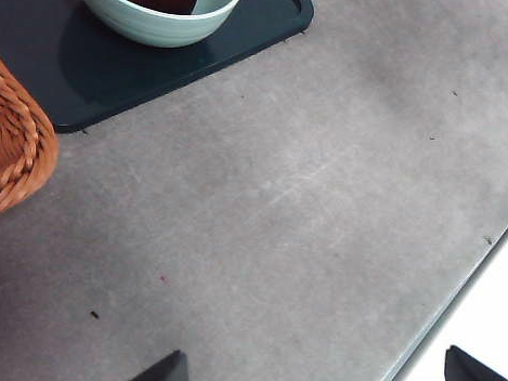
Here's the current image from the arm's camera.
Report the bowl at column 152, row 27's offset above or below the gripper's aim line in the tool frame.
3.6 inches up
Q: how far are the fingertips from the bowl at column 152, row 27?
around 11.1 inches
